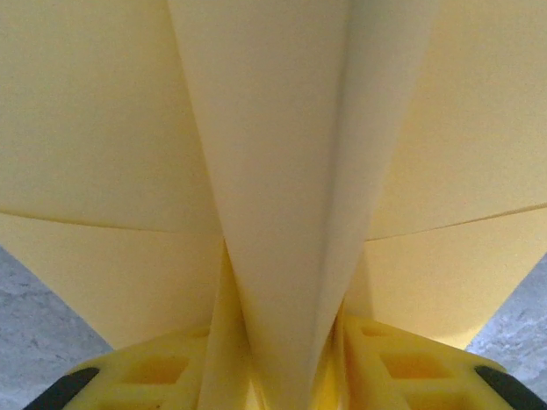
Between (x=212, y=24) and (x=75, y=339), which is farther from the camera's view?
(x=75, y=339)

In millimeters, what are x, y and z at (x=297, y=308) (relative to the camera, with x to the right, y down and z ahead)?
(5, 22, 74)

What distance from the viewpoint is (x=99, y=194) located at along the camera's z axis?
79 mm

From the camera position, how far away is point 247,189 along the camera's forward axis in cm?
6.9

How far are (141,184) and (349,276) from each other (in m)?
0.053

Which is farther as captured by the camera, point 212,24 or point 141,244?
point 141,244

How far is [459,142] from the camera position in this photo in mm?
79

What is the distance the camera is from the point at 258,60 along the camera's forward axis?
6.1 cm

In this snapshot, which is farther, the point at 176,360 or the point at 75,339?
the point at 75,339

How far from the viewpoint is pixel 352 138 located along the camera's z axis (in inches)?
2.71

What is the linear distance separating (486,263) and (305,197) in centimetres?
5.5

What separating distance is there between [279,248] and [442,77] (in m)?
0.051

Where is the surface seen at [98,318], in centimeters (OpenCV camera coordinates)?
(-4.4, 2.9, 8.7)

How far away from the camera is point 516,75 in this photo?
0.075 metres

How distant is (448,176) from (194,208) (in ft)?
0.199

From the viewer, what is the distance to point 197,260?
8.4 centimetres

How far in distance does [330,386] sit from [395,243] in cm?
3.9

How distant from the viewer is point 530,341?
9.9 centimetres

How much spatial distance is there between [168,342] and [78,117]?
0.052 m

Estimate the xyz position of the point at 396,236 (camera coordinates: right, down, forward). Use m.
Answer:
(0.030, 0.008, 0.084)

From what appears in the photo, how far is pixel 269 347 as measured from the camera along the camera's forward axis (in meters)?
0.078
